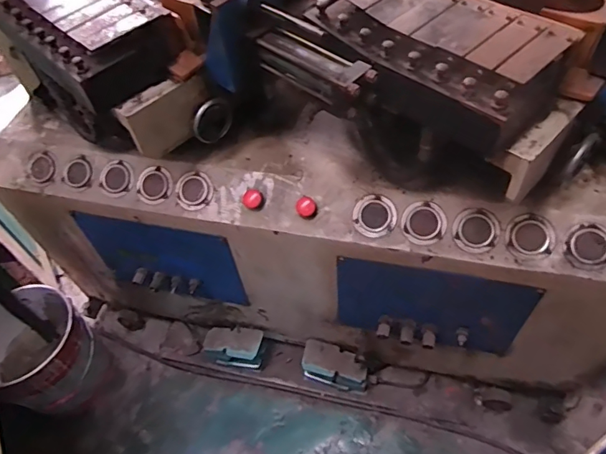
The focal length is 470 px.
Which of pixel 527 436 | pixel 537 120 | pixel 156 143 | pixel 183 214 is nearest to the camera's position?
pixel 537 120

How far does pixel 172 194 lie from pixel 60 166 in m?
0.318

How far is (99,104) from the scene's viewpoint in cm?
87.4

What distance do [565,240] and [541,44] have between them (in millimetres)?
384

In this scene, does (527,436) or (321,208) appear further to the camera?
(527,436)

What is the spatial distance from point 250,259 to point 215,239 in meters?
0.097

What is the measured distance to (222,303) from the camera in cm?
139.8

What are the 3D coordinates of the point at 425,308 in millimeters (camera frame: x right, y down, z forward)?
(304, 204, 1166)

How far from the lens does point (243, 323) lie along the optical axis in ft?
4.863

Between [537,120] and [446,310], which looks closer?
[537,120]

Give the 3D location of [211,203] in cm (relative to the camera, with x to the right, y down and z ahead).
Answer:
(-20.7, -5.3, 105.4)

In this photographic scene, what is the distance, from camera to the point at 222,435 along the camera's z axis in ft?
4.729

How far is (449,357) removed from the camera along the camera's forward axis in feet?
4.277

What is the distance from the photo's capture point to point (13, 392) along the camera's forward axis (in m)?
1.269

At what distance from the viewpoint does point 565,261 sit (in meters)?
0.894

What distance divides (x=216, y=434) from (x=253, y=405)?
0.140 metres

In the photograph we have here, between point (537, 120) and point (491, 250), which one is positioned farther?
point (491, 250)

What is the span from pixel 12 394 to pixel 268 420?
2.370 feet

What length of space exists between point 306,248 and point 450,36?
1.691 ft

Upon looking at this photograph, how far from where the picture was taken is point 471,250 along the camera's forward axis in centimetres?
93.2

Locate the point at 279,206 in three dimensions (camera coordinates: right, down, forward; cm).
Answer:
(-5.2, -4.5, 101.7)

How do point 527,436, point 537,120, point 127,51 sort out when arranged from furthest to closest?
point 527,436 > point 127,51 > point 537,120

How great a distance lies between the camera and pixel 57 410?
1453 mm
